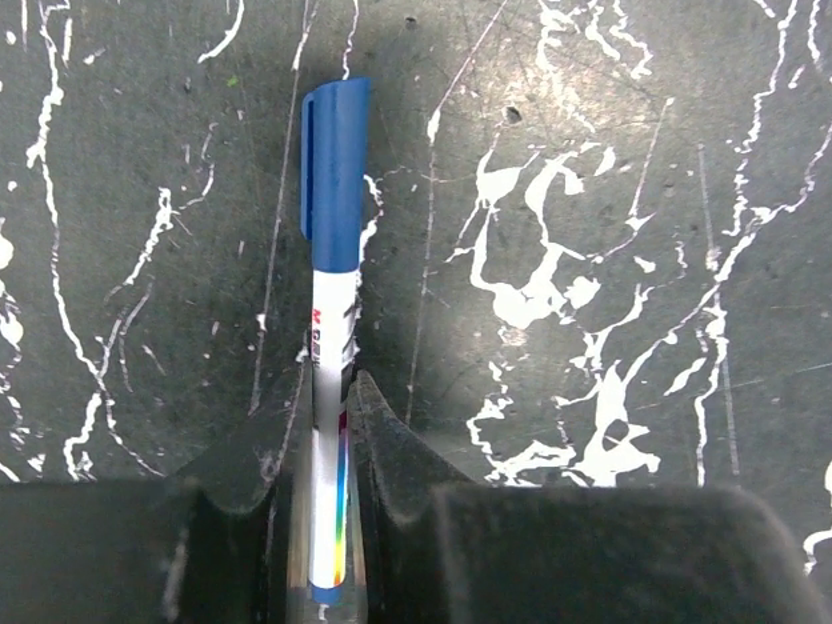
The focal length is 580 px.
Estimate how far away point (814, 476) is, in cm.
15.0
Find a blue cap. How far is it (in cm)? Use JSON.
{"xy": [335, 104], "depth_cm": 12.0}
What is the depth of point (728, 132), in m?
0.124
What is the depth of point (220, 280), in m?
0.145
